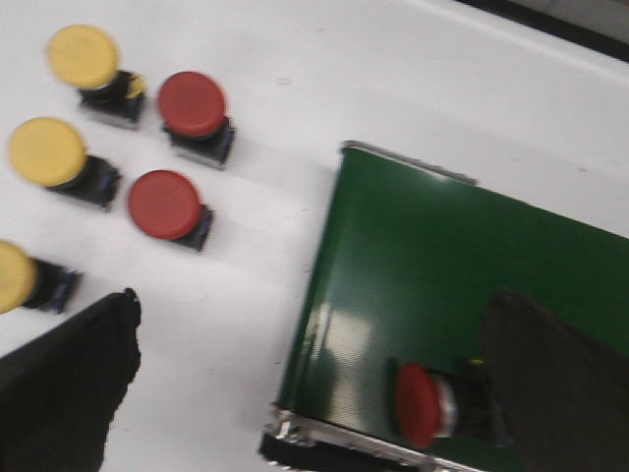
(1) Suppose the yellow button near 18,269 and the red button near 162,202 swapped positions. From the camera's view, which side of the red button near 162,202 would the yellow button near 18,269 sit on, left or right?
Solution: right
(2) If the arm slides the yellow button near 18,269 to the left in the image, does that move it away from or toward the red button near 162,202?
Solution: away from
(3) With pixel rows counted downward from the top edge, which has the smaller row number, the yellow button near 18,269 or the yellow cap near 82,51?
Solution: the yellow cap
